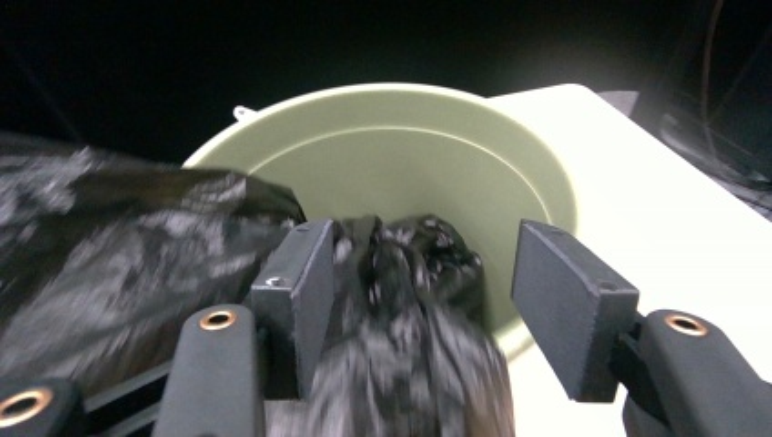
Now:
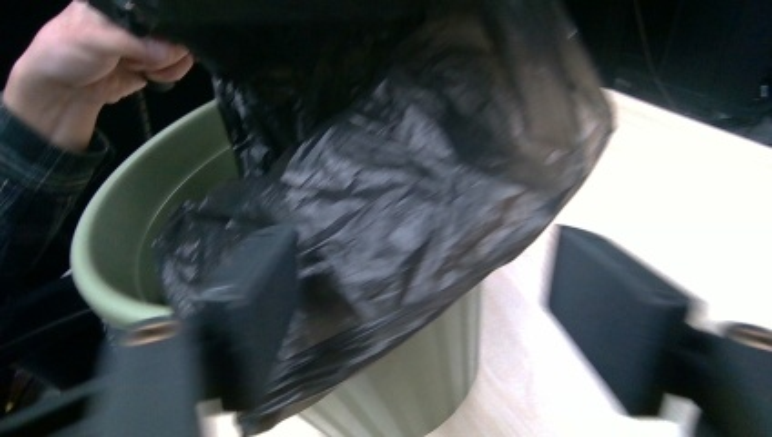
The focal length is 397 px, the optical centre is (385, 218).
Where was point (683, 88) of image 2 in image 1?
[730, 140]
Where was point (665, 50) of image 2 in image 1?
[724, 97]
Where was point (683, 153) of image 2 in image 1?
[728, 238]
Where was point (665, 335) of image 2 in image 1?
on the gripper
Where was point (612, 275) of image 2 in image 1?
on the gripper
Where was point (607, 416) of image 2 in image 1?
out of view
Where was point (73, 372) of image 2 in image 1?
hidden
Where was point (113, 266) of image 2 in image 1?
hidden
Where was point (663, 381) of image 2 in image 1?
on the gripper
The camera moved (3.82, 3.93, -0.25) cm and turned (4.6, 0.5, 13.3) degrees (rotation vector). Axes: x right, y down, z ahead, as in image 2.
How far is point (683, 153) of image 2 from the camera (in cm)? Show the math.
Match in image 1: (728, 238)
Lens distortion: small
Corrected for the turn = (728, 238) rotated by (-4.6, -0.5, -13.3) degrees = (721, 191)
Parallax in x = 721 - 683 = 38 px
Pixels from centre = 721 - 385 = 336 px
Depth = (focal length · move right - pixels from centre · move ahead) / parallax = (397 · 3.82 - 336 · (-0.25)) / 38 = (1516.54 - (-84)) / 38 = 1600.54 / 38 = 42.1 cm
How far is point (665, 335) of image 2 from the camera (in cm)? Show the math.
Match in image 1: it moves with the camera, so can't triangulate
Depth ≈ 6.5 cm
